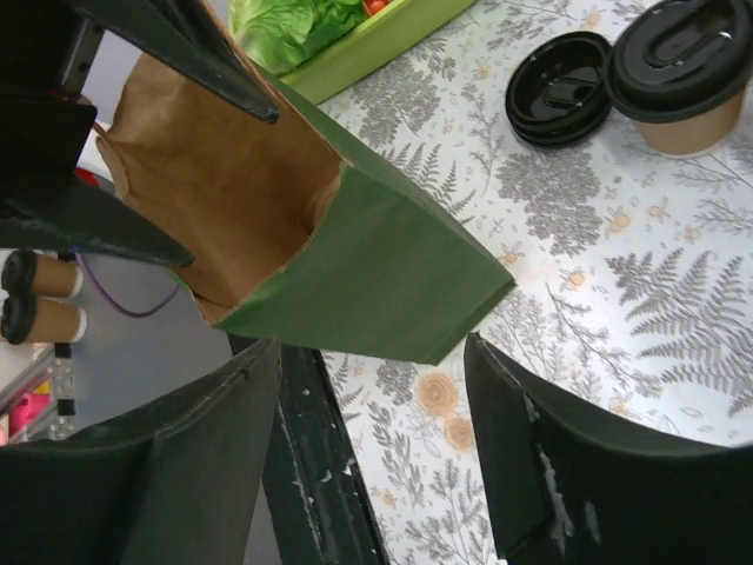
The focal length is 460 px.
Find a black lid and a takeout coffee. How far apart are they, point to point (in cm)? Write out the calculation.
Black lid: pixel (558, 105), depth: about 39.2 cm
Takeout coffee: pixel (32, 318), depth: about 73.8 cm
Offset in the image plane: about 74.0 cm
Depth offset = 73.8 - 39.2 = 34.6 cm
Distance = sqrt(offset in the image plane^2 + depth offset^2) = sqrt(74.0^2 + 34.6^2) = 81.7 cm
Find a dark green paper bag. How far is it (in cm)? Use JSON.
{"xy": [322, 252], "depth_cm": 22.1}
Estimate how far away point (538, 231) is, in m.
0.419
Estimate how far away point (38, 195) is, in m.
0.203
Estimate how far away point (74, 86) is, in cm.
20.9
